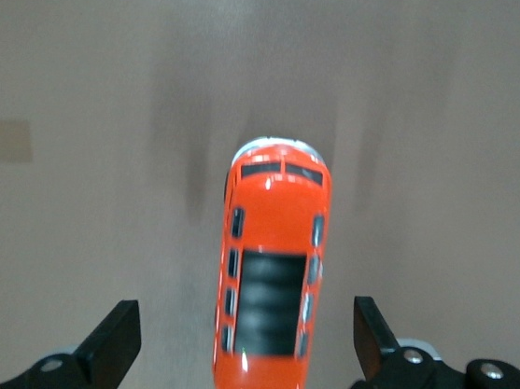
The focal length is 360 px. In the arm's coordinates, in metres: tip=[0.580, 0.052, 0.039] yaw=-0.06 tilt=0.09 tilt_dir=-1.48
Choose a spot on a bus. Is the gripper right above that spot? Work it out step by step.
Bus: pixel (270, 267)
Where the gripper would land: (249, 305)
Offset right in the image ≈ 0.010 m
Offset up in the image ≈ 0.024 m
Image right, in the arm's axes = (cos(yaw), sin(yaw)) = (cos(-0.06), sin(-0.06)) = (0.998, -0.060)
Image up, in the arm's axes = (-sin(yaw), cos(yaw)) = (0.060, 0.998)
Move = offset right * image right + offset up * image up = 0.010 * (0.998, -0.060) + 0.024 * (0.060, 0.998) = (0.011, 0.023) m
Goal = tip + move = (0.580, 0.052) + (0.011, 0.023) = (0.591, 0.075) m
Length of the move = sqrt(0.011^2 + 0.023^2) = 0.025 m
Lined up (within 0.02 m)? 0.025 >= 0.02, so no
